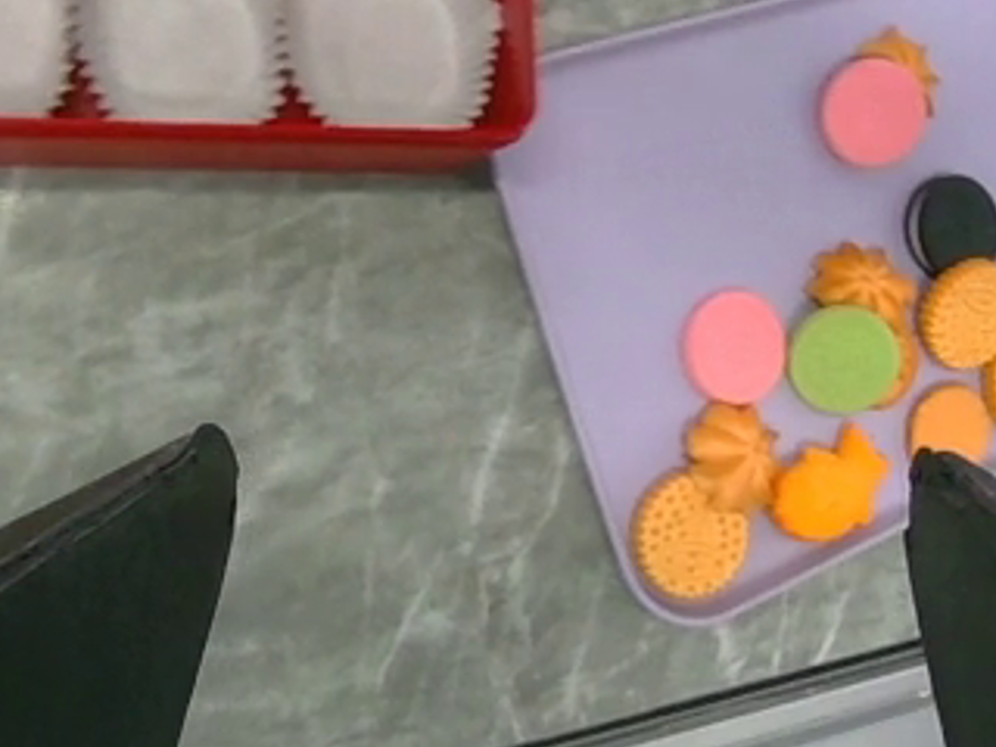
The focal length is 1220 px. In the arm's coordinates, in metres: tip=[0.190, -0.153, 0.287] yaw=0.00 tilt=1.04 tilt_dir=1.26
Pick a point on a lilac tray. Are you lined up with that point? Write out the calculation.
Lilac tray: at (670, 178)
Spot straight below the gripper: (203, 438)
Offset right in the image ≈ 0.167 m
Offset up in the image ≈ 0.101 m
Image right, in the arm's axes = (cos(yaw), sin(yaw)) = (cos(0.00), sin(0.00)) = (1.000, 0.000)
Image up, in the arm's axes = (-sin(yaw), cos(yaw)) = (0.000, 1.000)
Move = offset right × image right + offset up × image up = 0.167 × (1.000, 0.000) + 0.101 × (0.000, 1.000) = (0.167, 0.101) m
Goal = tip + move = (0.190, -0.153) + (0.167, 0.101) = (0.357, -0.052) m
Distance to move = √(0.167² + 0.101²) = 0.195 m
Lined up (within 0.02 m)? 0.195 ≥ 0.02, so no
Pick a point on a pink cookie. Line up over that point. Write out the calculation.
Pink cookie: at (732, 340)
Spot straight below the gripper: (203, 438)
Offset right in the image ≈ 0.193 m
Offset up in the image ≈ 0.039 m
Image right, in the arm's axes = (cos(yaw), sin(yaw)) = (cos(0.00), sin(0.00)) = (1.000, 0.000)
Image up, in the arm's axes = (-sin(yaw), cos(yaw)) = (0.000, 1.000)
Move = offset right × image right + offset up × image up = 0.193 × (1.000, 0.000) + 0.039 × (0.000, 1.000) = (0.193, 0.039) m
Goal = tip + move = (0.190, -0.153) + (0.193, 0.039) = (0.383, -0.114) m
Distance to move = √(0.193² + 0.039²) = 0.197 m
Lined up before the move (within 0.02 m)? 0.197 ≥ 0.02, so no
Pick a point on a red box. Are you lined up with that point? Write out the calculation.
Red box: at (76, 138)
Spot straight below the gripper: (203, 438)
Offset right in the image ≈ -0.045 m
Offset up in the image ≈ 0.082 m
Image right, in the arm's axes = (cos(yaw), sin(yaw)) = (cos(0.00), sin(0.00)) = (1.000, 0.000)
Image up, in the arm's axes = (-sin(yaw), cos(yaw)) = (0.000, 1.000)
Move = offset right × image right + offset up × image up = -0.045 × (1.000, 0.000) + 0.082 × (0.000, 1.000) = (-0.045, 0.082) m
Goal = tip + move = (0.190, -0.153) + (-0.045, 0.082) = (0.145, -0.071) m
Distance to move = √((-0.045)² + 0.082²) = 0.094 m
Lined up (within 0.02 m)? 0.094 ≥ 0.02, so no
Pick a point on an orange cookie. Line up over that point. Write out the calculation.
Orange cookie: at (969, 315)
Spot straight below the gripper: (203, 438)
Offset right in the image ≈ 0.302 m
Offset up in the image ≈ 0.054 m
Image right, in the arm's axes = (cos(yaw), sin(yaw)) = (cos(0.00), sin(0.00)) = (1.000, 0.000)
Image up, in the arm's axes = (-sin(yaw), cos(yaw)) = (0.000, 1.000)
Move = offset right × image right + offset up × image up = 0.302 × (1.000, 0.000) + 0.054 × (0.000, 1.000) = (0.302, 0.054) m
Goal = tip + move = (0.190, -0.153) + (0.302, 0.054) = (0.492, -0.099) m
Distance to move = √(0.302² + 0.054²) = 0.307 m
Lined up before the move (within 0.02 m)? 0.307 ≥ 0.02, so no
